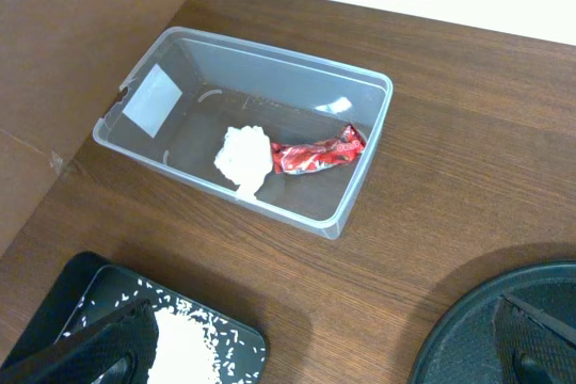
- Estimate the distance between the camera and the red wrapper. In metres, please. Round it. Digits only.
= 0.43
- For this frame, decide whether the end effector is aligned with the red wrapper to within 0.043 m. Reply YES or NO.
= NO.
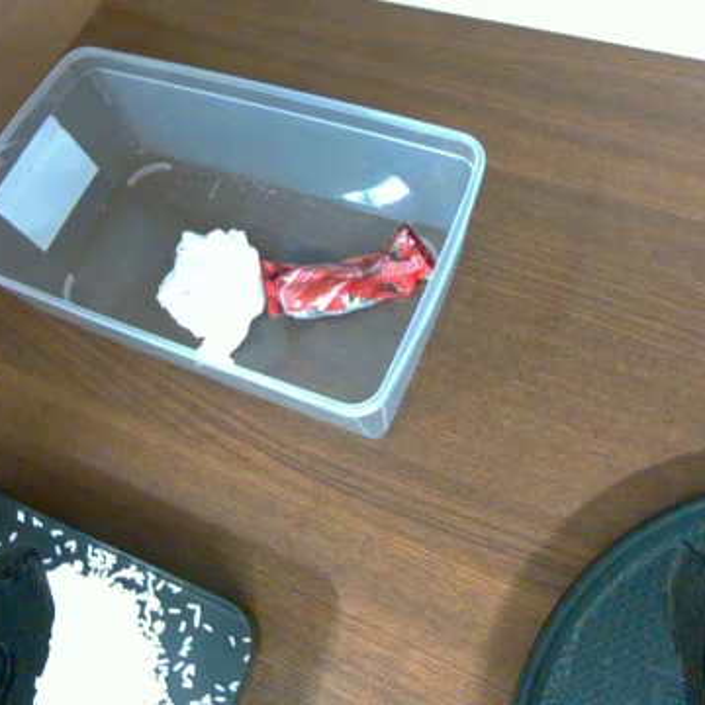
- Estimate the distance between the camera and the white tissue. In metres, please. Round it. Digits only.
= 0.44
